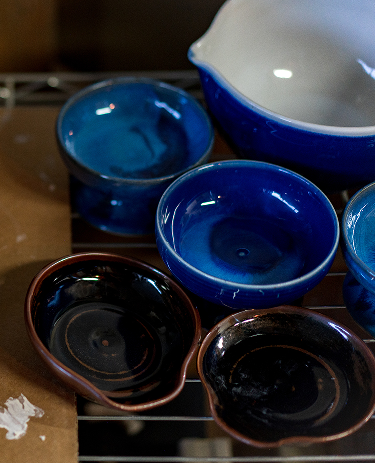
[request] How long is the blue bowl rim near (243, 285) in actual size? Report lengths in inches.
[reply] 5.0 in
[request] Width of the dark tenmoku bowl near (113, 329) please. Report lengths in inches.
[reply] 4.9 in
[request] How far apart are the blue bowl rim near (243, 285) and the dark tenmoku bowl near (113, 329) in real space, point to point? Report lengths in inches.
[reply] 4.1 in
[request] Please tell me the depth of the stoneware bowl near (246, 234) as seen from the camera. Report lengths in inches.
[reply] 24.0 in
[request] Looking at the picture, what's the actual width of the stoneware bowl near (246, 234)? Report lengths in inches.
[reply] 5.4 in
